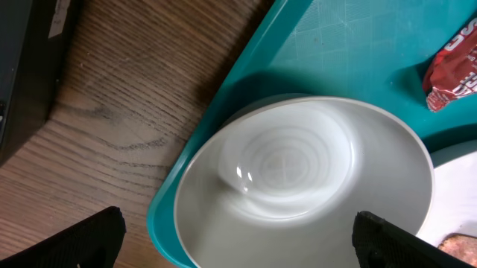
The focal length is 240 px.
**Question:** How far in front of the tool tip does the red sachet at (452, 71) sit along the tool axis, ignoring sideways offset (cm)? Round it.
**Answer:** Close to 5cm.

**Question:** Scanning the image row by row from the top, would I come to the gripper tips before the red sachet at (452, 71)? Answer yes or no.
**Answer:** No.

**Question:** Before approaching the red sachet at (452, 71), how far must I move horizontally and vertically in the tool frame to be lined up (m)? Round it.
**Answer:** To center the red sachet at (452, 71) on the tool axis, the gripper moves 0.11m right and 0.05m up.

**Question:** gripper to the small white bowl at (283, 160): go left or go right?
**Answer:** For the small white bowl at (283, 160), it's right.

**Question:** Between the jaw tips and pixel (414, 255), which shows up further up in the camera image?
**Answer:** The jaw tips are further up in the camera image.

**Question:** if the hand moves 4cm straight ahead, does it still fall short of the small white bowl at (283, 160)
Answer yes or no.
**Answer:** yes

